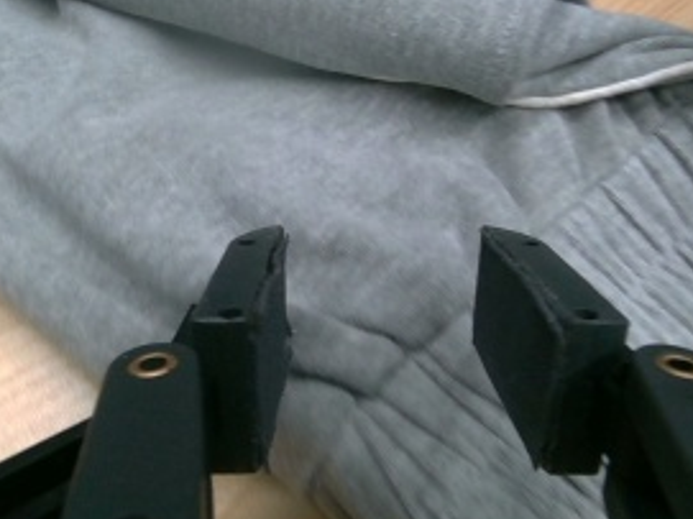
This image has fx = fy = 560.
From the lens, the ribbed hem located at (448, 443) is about 10.8 cm away.
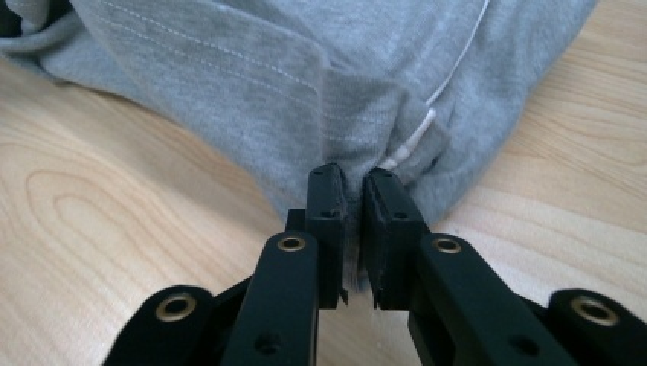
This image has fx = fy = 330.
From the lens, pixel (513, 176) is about 13.9 cm away.
